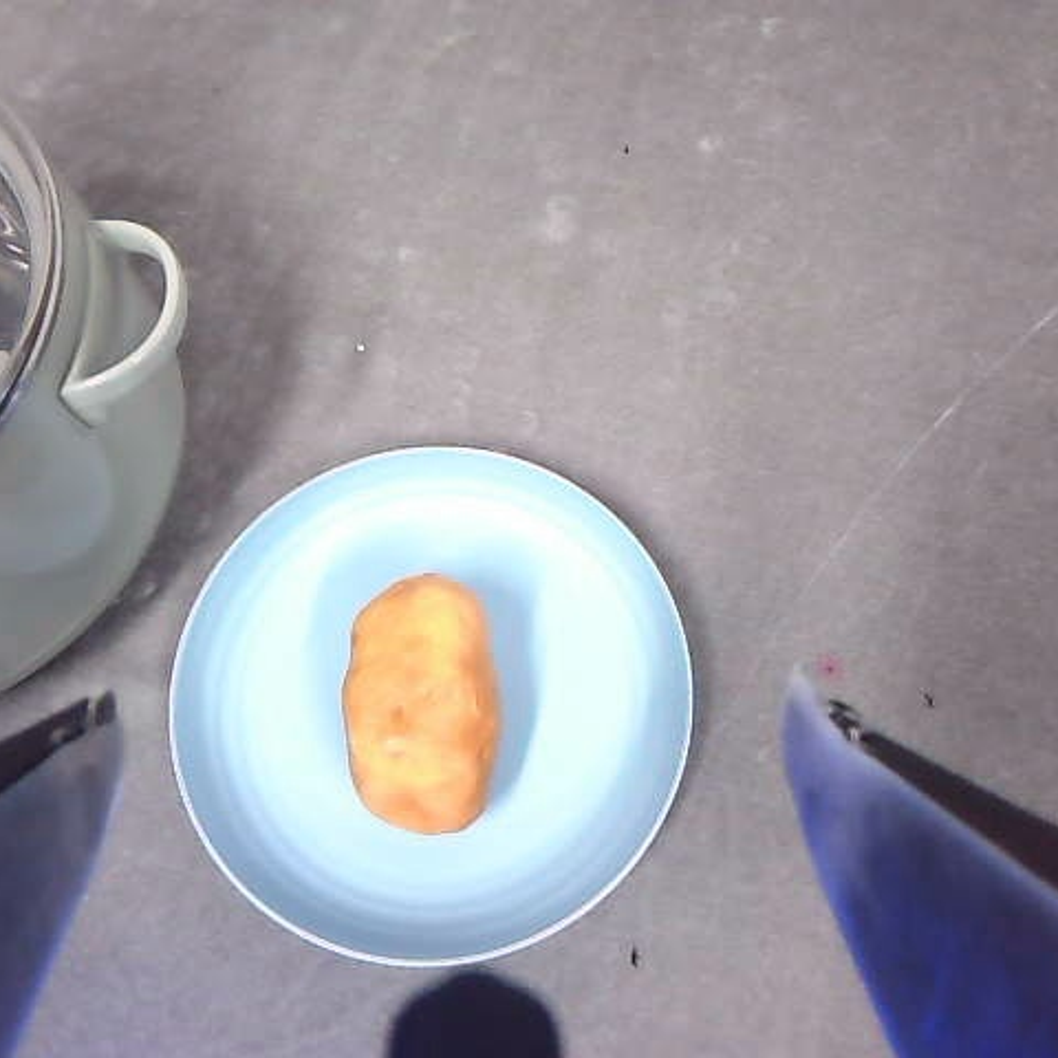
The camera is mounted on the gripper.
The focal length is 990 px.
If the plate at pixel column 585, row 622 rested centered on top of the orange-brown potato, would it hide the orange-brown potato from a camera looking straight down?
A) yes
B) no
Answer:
A
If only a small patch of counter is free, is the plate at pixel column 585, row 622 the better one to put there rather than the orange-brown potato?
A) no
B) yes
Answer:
A
